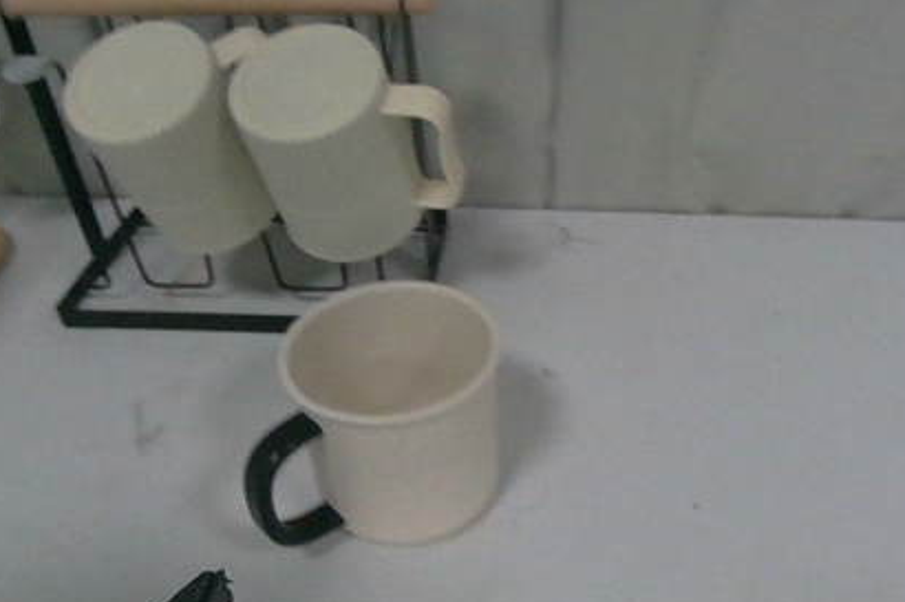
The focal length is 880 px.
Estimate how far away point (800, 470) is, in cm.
42.2
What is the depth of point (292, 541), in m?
0.383
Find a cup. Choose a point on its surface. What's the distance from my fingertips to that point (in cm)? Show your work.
Where the fingertips would meet: at (551, 576), depth ≈ 10.0 cm
Cup: at (389, 362), depth ≈ 43.2 cm
Ahead = object depth − fingertip depth = 43.2 − 10.0 = 33.2 cm
Right of the fingertips ≈ -5.3 cm
Down from the fingertips ≈ -3.0 cm
Distance = √(ahead² + right² + down²) = √(33.2² + (-5.3)² + (-3.0)²) = 33.8 cm
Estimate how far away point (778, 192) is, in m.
0.574
